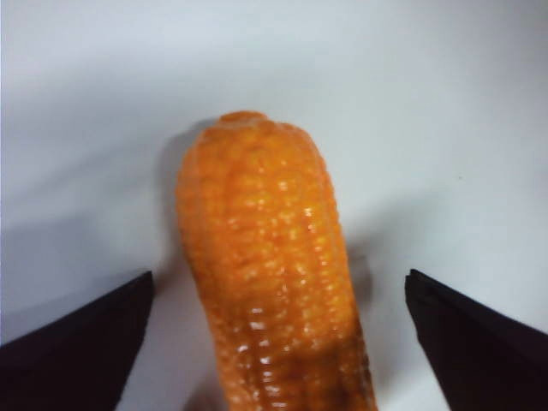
how far the orange-yellow corn at (274, 283) from gripper fingers
3 centimetres

